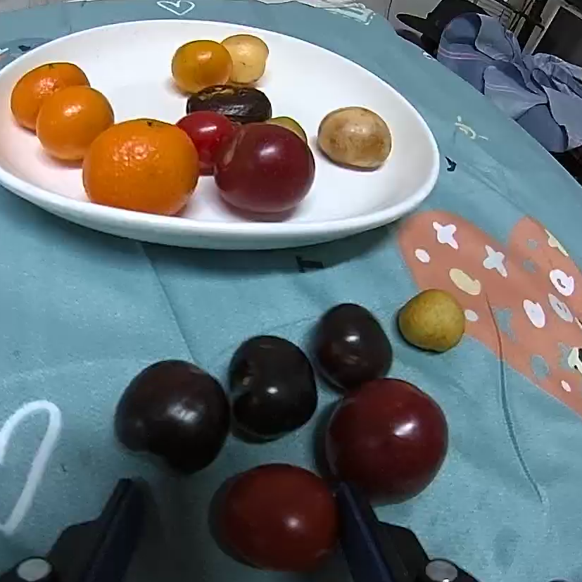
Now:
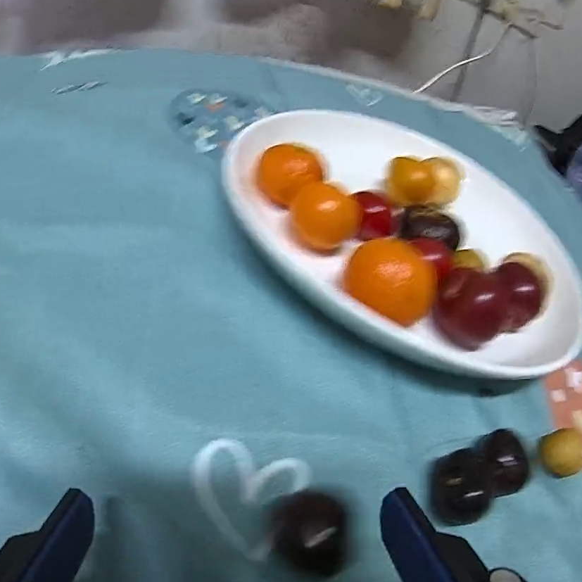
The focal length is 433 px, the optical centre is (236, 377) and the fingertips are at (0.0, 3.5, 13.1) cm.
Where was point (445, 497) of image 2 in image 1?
[236, 404]
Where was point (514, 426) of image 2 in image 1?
[356, 300]
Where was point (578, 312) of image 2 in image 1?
[427, 151]
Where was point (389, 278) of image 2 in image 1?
[124, 161]
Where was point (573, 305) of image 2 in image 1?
[421, 146]
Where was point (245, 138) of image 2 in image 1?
[2, 75]
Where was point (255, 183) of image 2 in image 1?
[8, 116]
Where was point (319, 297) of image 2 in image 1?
[58, 207]
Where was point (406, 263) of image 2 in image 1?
[142, 139]
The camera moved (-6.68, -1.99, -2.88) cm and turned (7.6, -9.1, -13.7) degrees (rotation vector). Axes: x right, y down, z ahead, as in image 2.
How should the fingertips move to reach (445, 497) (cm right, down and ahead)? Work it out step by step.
Same point in image 1: (236, 404)
Lens distortion: too large to triangulate
Depth by eye ≈ 15.1 cm
Right of the camera ≈ 8.2 cm
Down from the camera ≈ 4.7 cm
Offset = (right, down, depth) - fingertips = (8.2, 4.7, 15.1) - (0.0, 3.5, 13.1) = (8.2, 1.2, 2.0) cm
Would closing now pinch that exact spot? no
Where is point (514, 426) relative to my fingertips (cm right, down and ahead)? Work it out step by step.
Same point in image 1: (356, 300)
Lens distortion: too large to triangulate
Depth by eye ≈ 19.4 cm
Right of the camera ≈ 14.7 cm
Down from the camera ≈ 2.6 cm
Offset = (right, down, depth) - fingertips = (14.7, 2.6, 19.4) - (0.0, 3.5, 13.1) = (14.7, -0.9, 6.3) cm
Would closing now pinch that exact spot? no
